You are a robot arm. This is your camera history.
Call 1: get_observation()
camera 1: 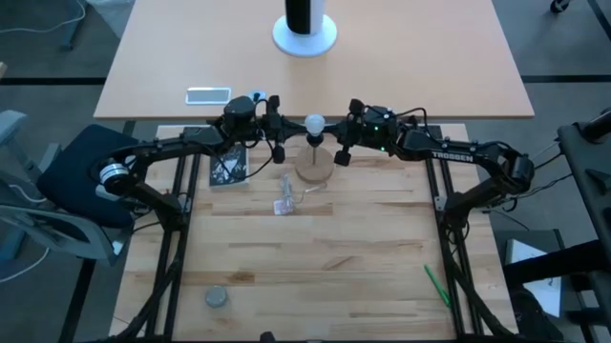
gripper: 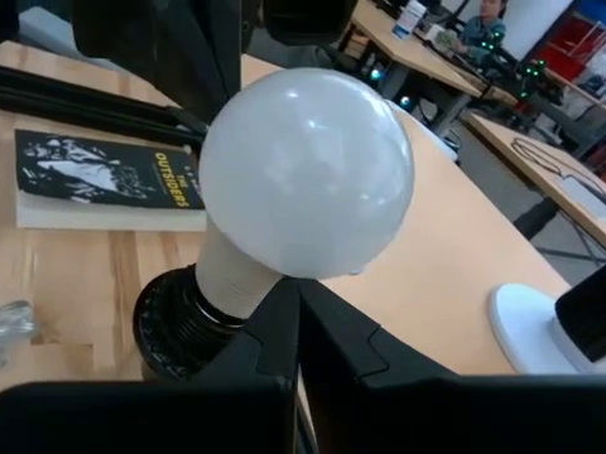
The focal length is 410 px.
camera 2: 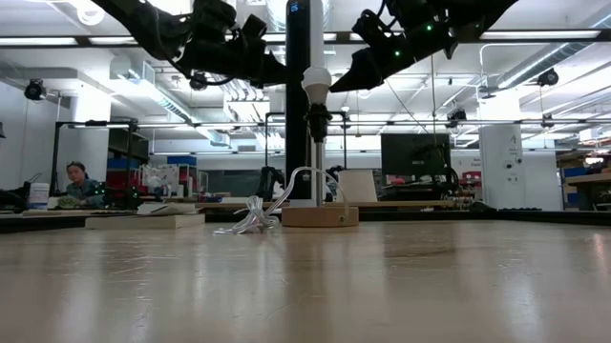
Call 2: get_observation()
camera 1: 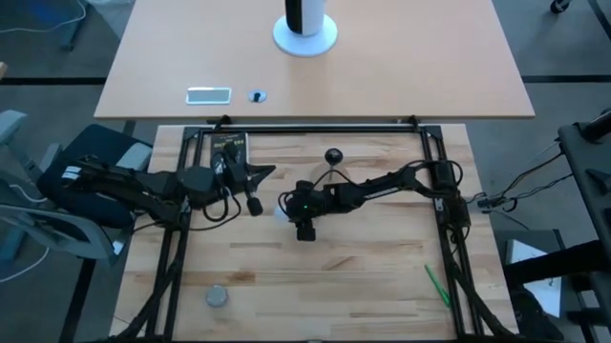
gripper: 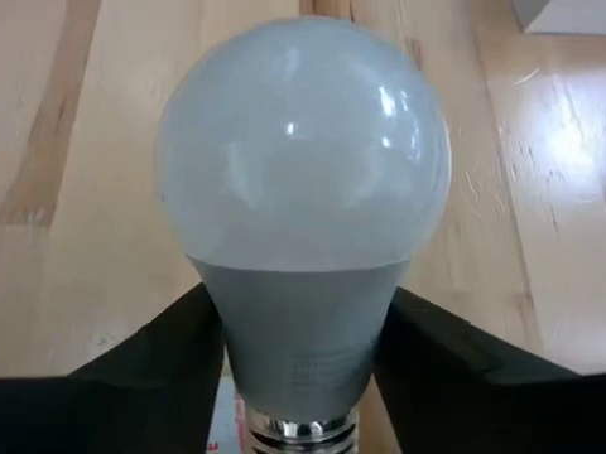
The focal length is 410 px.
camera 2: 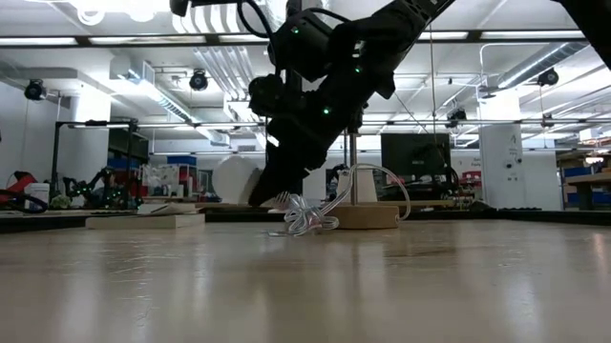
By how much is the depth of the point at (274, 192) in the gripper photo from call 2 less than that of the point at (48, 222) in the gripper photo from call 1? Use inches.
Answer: 12.0
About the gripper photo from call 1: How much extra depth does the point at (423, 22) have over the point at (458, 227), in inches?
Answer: 75.9
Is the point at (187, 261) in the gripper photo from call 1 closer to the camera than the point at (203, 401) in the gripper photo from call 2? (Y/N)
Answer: N
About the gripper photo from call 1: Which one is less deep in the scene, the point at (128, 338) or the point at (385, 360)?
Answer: point at (385, 360)
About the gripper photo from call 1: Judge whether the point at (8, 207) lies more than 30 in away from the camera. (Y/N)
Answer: N
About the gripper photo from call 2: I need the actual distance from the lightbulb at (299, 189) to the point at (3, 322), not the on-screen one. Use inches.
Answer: 4.6
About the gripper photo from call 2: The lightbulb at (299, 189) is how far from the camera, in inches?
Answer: 2.6
